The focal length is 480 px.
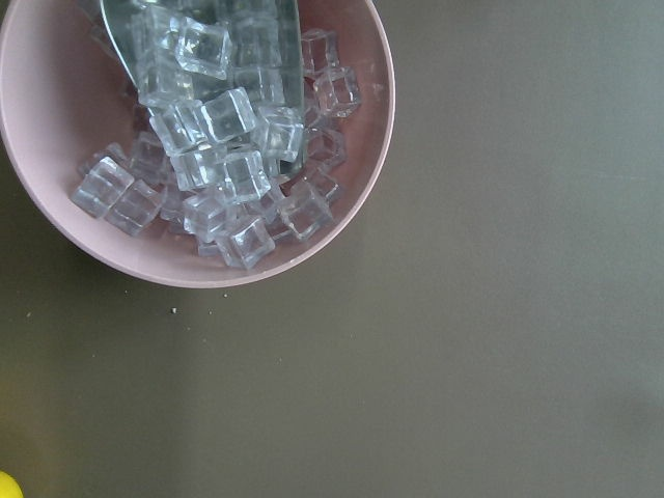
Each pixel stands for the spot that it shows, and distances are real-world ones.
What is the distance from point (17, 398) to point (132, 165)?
0.191 metres

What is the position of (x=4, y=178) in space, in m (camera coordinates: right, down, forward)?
(-0.223, -0.047, 0.325)

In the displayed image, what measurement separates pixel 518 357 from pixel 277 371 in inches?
7.18

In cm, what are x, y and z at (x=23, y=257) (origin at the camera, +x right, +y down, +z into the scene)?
(-21.3, 0.7, 32.8)

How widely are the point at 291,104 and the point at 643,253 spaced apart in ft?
0.974

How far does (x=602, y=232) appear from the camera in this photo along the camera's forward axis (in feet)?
1.202

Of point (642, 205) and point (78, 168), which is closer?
point (78, 168)

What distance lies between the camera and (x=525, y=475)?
0.372 m

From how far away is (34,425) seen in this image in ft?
1.097

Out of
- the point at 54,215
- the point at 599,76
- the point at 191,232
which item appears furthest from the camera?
the point at 599,76

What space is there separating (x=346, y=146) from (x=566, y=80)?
0.606ft

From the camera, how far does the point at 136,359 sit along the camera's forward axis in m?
0.339

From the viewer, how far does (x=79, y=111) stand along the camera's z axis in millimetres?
284

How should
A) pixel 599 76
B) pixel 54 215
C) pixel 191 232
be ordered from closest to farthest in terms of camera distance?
pixel 54 215 < pixel 191 232 < pixel 599 76

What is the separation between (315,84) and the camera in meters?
0.292

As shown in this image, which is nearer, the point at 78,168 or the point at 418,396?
the point at 78,168

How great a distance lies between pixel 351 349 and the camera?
35.3cm

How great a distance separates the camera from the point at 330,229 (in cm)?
25.6

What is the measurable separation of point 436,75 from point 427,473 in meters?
0.297

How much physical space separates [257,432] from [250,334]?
0.237ft

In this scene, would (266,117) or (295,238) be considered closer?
(266,117)

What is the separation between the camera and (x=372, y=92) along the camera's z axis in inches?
10.81

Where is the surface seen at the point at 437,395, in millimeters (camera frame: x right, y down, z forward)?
(78, 112, 362)
